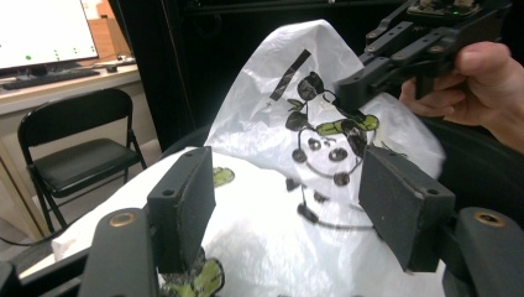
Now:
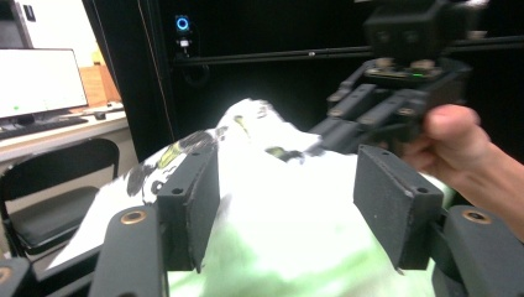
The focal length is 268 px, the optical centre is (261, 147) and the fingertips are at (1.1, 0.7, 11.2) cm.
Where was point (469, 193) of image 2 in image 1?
[500, 131]
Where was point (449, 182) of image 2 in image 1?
[479, 119]
